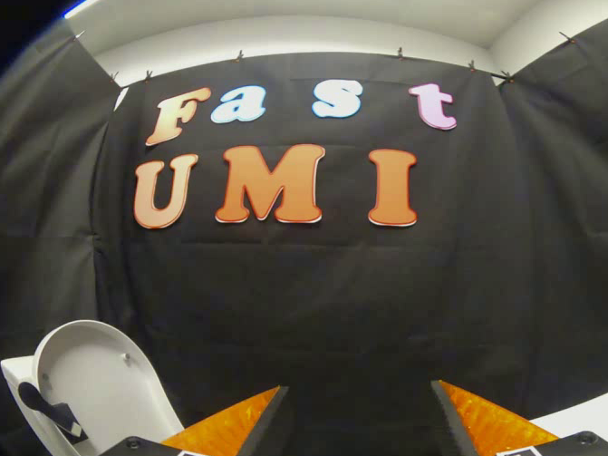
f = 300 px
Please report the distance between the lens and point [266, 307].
41.6 inches.

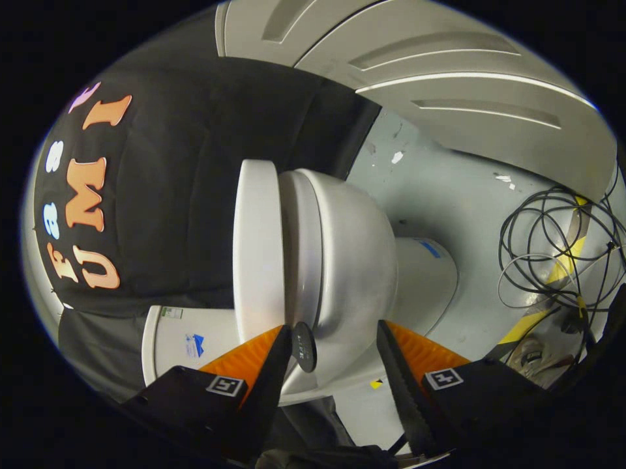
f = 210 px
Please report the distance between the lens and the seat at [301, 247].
6.8 inches.

